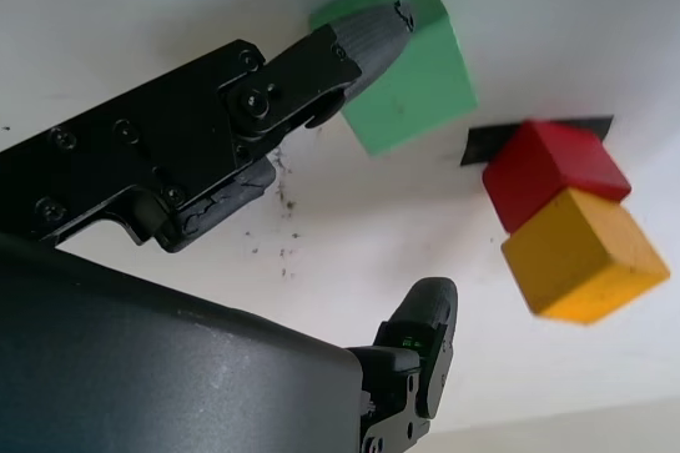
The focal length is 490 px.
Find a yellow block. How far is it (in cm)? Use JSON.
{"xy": [580, 258], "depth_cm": 22.1}
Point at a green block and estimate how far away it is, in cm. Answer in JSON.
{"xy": [426, 90], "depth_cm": 18.7}
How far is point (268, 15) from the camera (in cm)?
20.0
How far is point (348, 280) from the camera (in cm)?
36.9
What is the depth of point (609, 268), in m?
0.21
